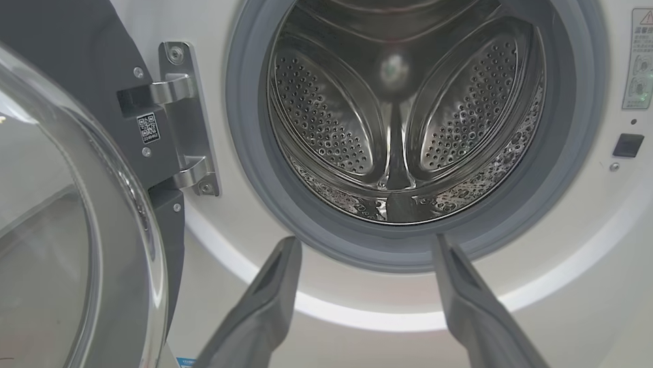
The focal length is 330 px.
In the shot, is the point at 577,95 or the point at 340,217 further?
the point at 340,217

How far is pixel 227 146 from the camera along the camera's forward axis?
313 millimetres

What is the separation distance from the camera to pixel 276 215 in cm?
33.6

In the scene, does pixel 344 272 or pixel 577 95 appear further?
pixel 344 272

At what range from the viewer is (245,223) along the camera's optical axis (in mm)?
342

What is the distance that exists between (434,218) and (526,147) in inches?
4.55

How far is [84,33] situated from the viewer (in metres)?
0.193

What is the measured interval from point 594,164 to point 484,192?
10.1 centimetres

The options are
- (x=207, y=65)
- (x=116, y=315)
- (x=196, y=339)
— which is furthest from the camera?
(x=196, y=339)

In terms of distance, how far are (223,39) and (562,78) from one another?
274mm

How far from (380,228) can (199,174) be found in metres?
0.180

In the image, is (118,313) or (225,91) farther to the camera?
(225,91)

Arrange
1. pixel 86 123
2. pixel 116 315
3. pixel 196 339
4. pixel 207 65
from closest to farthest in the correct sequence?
1. pixel 86 123
2. pixel 116 315
3. pixel 207 65
4. pixel 196 339

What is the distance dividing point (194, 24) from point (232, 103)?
0.063 m

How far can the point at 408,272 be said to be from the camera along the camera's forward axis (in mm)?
350

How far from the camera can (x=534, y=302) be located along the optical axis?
13.04 inches

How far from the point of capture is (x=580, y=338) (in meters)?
0.352

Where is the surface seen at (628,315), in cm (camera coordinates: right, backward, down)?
(34.5, -32.6, 15.0)

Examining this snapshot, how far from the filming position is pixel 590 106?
0.808 ft

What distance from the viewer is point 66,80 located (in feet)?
0.602

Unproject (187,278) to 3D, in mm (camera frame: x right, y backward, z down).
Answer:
(-151, -370, 104)

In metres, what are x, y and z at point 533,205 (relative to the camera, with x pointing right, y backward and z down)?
(0.195, -0.292, 0.020)

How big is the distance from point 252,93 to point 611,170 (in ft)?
1.053
